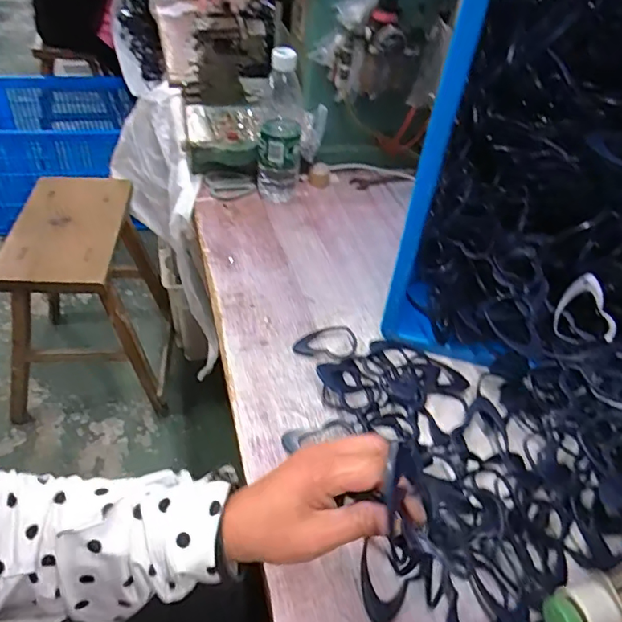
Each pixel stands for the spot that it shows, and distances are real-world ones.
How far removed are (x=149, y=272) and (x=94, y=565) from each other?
1145mm

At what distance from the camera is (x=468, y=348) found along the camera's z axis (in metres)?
0.62

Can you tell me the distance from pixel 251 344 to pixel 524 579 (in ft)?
1.17

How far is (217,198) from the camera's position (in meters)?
0.85

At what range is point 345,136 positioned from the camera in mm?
893

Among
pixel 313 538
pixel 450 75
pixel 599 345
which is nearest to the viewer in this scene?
pixel 313 538

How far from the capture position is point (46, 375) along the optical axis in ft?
4.78

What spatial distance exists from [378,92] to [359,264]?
30.8cm

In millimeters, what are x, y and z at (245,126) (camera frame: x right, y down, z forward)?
(-120, -337, 939)

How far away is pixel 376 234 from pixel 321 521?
1.850ft

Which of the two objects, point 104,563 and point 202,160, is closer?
point 104,563

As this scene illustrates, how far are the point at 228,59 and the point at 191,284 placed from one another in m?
0.42

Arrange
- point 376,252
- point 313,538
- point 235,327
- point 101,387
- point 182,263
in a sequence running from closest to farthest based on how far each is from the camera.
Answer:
point 313,538 → point 235,327 → point 376,252 → point 182,263 → point 101,387

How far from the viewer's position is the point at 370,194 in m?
0.90

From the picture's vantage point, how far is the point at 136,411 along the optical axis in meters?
1.38

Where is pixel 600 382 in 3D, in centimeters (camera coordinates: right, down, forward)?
(29.7, 7.3, 54.0)

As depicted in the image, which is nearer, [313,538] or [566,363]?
[313,538]

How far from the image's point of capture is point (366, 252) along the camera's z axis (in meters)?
0.78

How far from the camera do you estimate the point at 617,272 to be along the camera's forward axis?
0.57m

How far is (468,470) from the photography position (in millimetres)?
517

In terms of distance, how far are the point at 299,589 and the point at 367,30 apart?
73.9cm

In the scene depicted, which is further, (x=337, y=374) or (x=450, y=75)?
(x=337, y=374)

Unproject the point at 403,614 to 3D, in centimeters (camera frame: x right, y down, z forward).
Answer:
(7.5, 24.4, 42.6)
